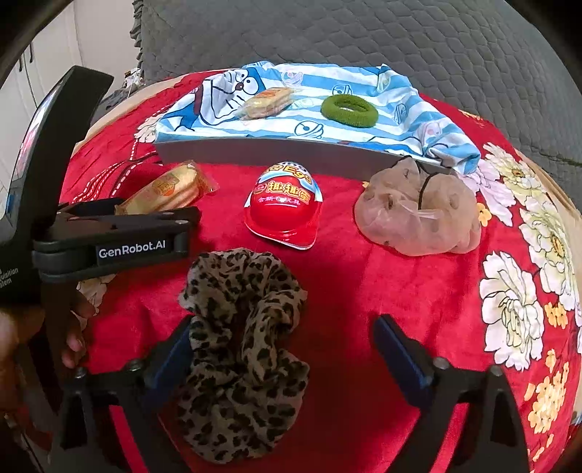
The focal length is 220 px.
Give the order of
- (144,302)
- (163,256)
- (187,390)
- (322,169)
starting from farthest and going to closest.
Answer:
1. (322,169)
2. (144,302)
3. (163,256)
4. (187,390)

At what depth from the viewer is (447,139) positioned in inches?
6.00

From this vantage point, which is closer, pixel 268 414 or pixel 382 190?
pixel 268 414

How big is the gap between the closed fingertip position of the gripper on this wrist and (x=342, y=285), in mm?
35

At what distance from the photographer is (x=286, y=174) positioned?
13.9 centimetres

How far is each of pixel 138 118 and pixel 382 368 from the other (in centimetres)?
45.8

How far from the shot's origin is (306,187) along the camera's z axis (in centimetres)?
14.0

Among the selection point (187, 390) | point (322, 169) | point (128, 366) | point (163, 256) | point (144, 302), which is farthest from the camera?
point (322, 169)

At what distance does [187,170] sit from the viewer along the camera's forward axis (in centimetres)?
17.3

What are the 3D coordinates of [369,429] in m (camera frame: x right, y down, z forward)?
(0.043, 0.094, 0.086)

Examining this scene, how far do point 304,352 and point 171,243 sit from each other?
0.300 feet

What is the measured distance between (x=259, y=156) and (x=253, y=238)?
8.6cm

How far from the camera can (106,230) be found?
0.076 m

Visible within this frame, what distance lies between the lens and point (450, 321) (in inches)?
4.48

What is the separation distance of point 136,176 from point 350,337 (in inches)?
9.93

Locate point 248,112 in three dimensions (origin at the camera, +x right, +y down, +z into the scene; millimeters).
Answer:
(-51, -176, 234)

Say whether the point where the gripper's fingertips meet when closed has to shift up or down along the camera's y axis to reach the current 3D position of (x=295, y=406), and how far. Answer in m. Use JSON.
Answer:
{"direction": "down", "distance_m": 0.027}

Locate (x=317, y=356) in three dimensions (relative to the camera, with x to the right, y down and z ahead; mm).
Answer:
(15, 55, 111)

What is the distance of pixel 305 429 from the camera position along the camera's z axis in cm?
8.9

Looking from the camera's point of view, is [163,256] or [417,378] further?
[163,256]

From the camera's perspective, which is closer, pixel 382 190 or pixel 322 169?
pixel 382 190

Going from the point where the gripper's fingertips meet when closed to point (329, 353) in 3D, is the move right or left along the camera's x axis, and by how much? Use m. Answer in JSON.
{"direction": "right", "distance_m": 0.020}

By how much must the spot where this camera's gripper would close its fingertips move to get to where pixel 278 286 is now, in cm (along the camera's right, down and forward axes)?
(-0.7, -2.0, -1.5)

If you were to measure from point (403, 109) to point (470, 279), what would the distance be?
0.239 metres

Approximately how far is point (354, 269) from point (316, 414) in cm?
9.0

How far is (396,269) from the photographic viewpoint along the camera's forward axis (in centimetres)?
13.4

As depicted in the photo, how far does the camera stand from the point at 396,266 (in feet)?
0.444
